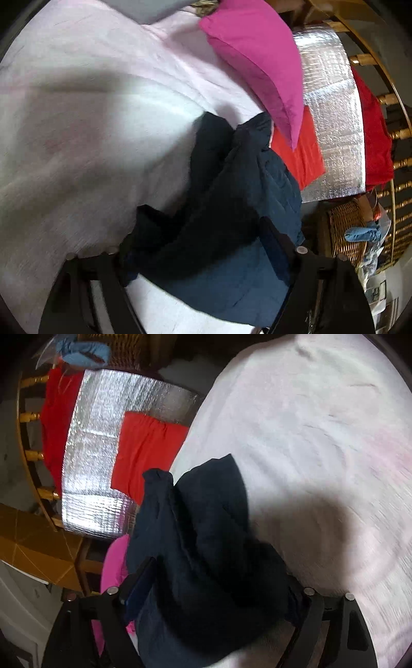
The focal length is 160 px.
What distance separates point (252, 485) from the camera?
A) 15 centimetres
B) 9 centimetres
Answer: A
Find the distance between the sheet at (308, 424) and the camera.
A) 10 centimetres
B) 6 centimetres
Answer: A
Which has the larger depth value, point (318, 548) or point (156, 406)?
A) point (318, 548)
B) point (156, 406)
Answer: B
Distance of point (238, 443) from the lens?
A) 11 centimetres
B) 32 centimetres
C) 18 centimetres
Answer: C
Which is closer to the camera if you compare point (295, 476) and point (82, 578)?
A) point (295, 476)
B) point (82, 578)
Answer: A
Judging from the image, how far is point (318, 548) from the sheet at (308, 424)?
A) 10 centimetres
B) 6 centimetres
Answer: A
i need the depth for point (321, 568)
A) 4 centimetres
B) 15 centimetres
C) 8 centimetres
D) 2 centimetres
Answer: C
I'm wondering how far point (238, 443) is from point (252, 485).
A) 32 centimetres
B) 7 centimetres
C) 19 centimetres
D) 11 centimetres
Answer: B
